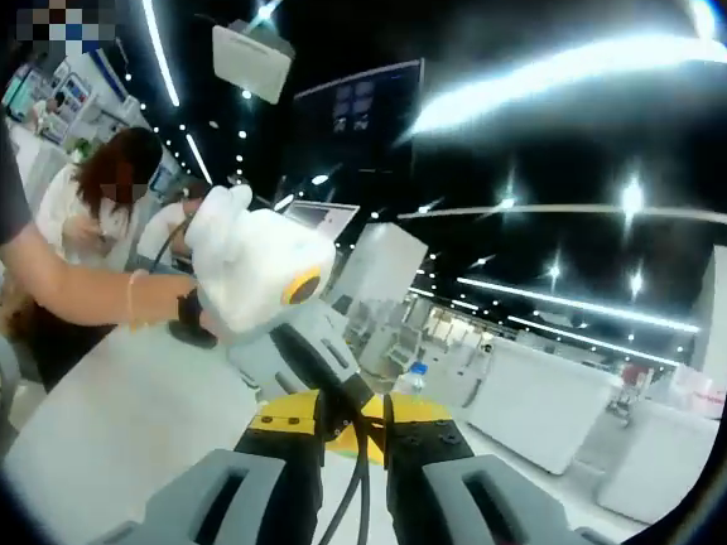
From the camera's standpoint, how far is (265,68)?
1913 millimetres

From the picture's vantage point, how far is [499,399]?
24.12 inches

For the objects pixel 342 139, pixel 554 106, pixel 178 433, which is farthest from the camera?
pixel 554 106

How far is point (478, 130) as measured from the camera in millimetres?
2273

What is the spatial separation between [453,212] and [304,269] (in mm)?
4027

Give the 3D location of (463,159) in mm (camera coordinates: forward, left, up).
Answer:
(2805, -1192, 1331)

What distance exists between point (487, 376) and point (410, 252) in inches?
179.34

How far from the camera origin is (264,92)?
2.330 metres

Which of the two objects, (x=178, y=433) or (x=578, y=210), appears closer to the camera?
(x=178, y=433)

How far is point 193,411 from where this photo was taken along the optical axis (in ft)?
0.759

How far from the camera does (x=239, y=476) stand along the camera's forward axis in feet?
0.147

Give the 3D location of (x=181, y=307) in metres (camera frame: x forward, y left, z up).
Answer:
(0.157, 0.130, -0.026)

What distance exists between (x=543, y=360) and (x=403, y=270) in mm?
4551

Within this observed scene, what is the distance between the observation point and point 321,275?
146 mm

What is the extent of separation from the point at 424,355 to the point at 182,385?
3074 millimetres

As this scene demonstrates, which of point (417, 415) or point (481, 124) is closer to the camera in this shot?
point (417, 415)

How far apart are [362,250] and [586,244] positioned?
13.005 feet

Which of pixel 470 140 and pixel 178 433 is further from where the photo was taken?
pixel 470 140

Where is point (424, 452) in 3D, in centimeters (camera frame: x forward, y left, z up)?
(6.4, -1.8, -5.3)

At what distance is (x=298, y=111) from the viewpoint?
0.882 m

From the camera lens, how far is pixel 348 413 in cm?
16.0

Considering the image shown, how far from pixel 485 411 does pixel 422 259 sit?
4.725 metres

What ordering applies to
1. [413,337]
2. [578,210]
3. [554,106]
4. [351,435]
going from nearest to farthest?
[351,435] < [554,106] < [578,210] < [413,337]
